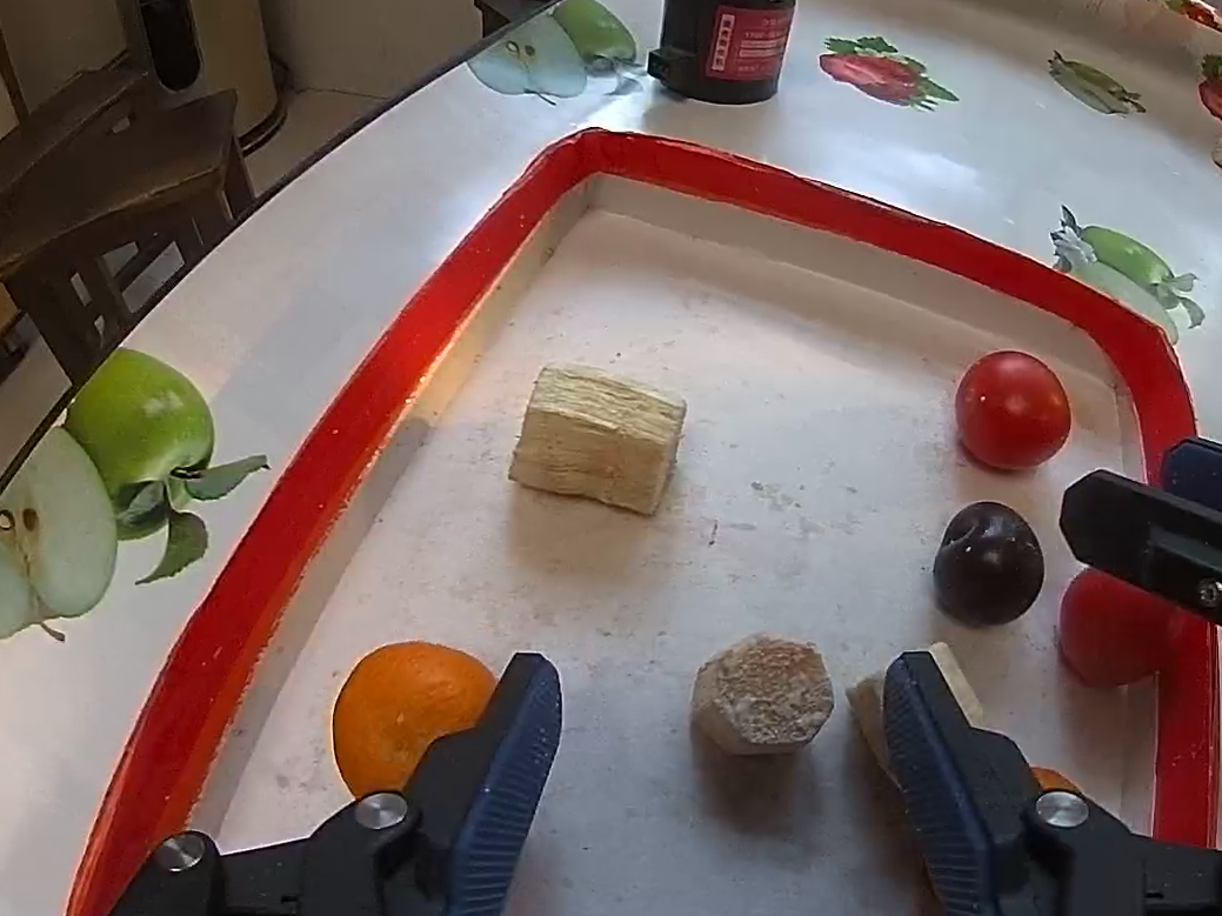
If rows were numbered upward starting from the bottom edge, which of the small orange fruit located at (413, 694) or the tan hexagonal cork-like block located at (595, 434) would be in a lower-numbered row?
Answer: the small orange fruit
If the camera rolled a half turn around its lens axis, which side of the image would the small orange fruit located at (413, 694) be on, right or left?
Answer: right
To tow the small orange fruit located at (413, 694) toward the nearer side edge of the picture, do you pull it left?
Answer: yes
